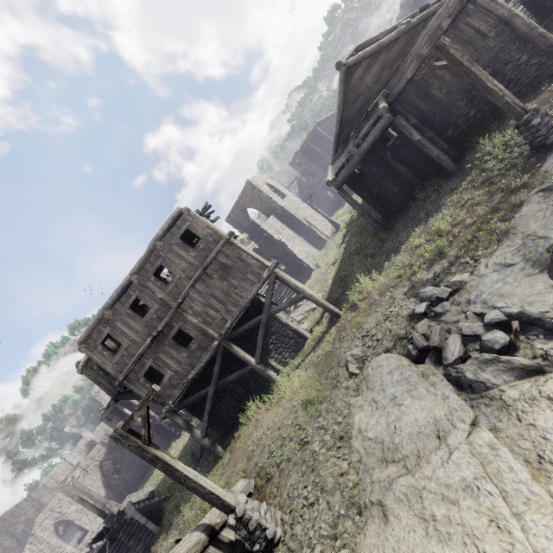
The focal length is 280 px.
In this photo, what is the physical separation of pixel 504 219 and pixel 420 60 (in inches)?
395

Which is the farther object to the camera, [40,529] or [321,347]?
[40,529]

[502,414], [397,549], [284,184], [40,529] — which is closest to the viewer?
[397,549]

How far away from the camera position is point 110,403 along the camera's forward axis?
16109mm

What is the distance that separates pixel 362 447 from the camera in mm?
7121

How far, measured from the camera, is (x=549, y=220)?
7.18 m

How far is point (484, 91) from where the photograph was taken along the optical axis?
347 inches

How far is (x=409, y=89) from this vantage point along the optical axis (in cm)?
1429

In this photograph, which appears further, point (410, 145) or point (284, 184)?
point (284, 184)

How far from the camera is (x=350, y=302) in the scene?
14688 millimetres

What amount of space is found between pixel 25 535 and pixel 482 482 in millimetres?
68446

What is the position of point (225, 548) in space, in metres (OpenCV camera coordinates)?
(-1.31, 6.94, 7.06)

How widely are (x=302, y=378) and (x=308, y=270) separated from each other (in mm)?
17786

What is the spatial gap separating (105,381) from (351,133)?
20.8 meters

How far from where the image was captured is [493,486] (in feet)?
13.6

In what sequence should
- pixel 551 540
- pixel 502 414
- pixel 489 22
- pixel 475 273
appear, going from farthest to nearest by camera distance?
pixel 489 22 → pixel 475 273 → pixel 502 414 → pixel 551 540

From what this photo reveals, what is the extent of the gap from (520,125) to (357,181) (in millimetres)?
9513

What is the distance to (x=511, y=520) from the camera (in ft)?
12.1

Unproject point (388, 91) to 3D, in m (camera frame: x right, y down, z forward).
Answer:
(5.95, -9.86, 14.70)

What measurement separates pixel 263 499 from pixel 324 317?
9812 mm

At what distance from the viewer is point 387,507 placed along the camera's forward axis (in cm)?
513

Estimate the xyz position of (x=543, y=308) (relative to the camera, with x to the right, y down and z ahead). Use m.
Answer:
(5.92, 0.70, 6.14)

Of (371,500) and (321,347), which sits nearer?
(371,500)
